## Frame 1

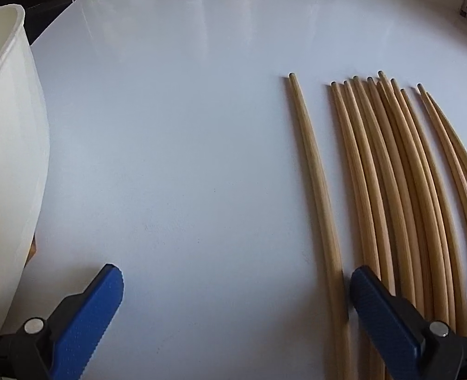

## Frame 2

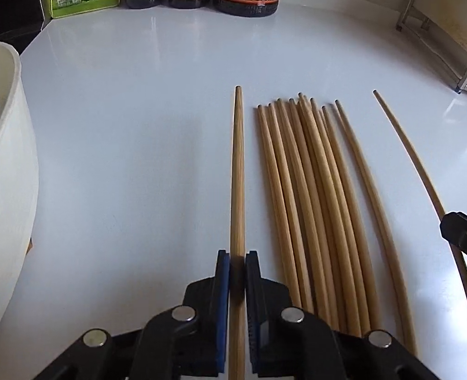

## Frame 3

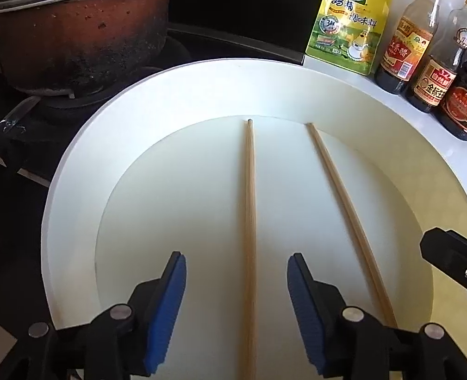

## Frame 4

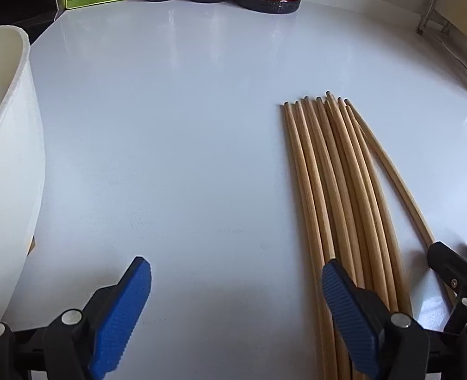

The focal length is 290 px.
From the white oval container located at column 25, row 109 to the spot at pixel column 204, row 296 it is 132 millimetres.
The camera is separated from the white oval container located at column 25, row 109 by 109 millimetres.
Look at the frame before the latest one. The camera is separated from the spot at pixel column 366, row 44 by 418 millimetres.
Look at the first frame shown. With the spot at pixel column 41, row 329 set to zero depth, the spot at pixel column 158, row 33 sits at 156 millimetres.
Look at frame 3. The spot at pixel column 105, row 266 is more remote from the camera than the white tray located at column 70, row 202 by 24 millimetres.
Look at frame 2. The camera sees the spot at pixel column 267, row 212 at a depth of 184 millimetres.
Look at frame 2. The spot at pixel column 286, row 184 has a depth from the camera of 191 millimetres.
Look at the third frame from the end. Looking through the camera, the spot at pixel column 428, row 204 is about 202 millimetres away.
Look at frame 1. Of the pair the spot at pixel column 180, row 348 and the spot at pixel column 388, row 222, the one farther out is the spot at pixel column 388, row 222.
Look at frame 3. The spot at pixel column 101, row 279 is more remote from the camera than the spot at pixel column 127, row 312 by 77 millimetres.
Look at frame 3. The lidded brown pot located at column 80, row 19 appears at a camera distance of 154 millimetres.
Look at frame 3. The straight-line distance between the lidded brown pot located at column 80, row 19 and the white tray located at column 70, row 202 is 131 millimetres.
